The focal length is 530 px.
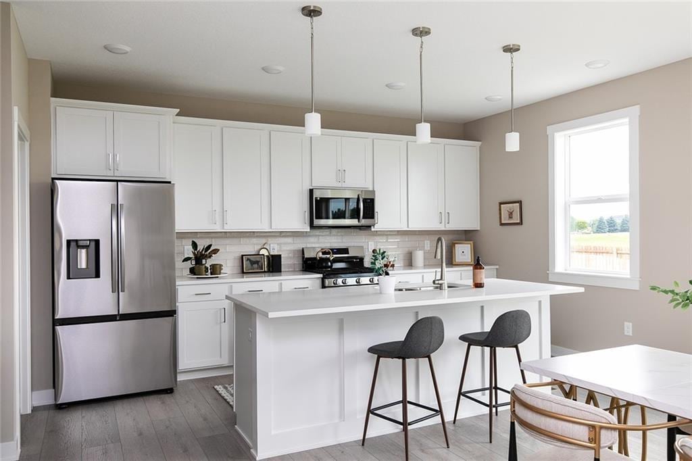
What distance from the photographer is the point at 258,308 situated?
115 inches

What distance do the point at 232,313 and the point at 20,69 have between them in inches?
102

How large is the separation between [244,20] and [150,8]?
57cm

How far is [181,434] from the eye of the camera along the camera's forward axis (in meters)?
3.48

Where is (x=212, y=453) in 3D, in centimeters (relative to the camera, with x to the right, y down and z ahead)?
(-80, 133, 317)

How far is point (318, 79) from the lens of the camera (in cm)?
479

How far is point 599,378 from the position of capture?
2064mm

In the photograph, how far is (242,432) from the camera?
3.42 m

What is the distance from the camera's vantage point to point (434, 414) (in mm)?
3301

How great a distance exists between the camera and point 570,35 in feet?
12.3

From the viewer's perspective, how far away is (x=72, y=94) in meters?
4.86

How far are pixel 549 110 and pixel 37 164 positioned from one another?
4.82 meters

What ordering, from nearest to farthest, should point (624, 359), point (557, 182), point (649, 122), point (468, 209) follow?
point (624, 359) → point (649, 122) → point (557, 182) → point (468, 209)

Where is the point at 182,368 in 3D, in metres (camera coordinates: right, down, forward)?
(-1.47, 1.23, 4.73)

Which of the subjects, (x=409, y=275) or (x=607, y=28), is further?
(x=409, y=275)

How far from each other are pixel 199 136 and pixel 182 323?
5.81 feet

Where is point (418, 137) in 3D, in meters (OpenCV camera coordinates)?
(0.49, -0.63, 3.60)

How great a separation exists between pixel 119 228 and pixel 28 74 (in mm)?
1377

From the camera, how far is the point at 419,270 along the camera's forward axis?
590 cm

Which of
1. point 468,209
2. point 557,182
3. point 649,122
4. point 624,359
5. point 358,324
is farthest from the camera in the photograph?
point 468,209

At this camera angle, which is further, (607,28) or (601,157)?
(601,157)

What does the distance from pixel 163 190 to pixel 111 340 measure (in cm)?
127

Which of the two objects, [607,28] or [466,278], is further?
[466,278]
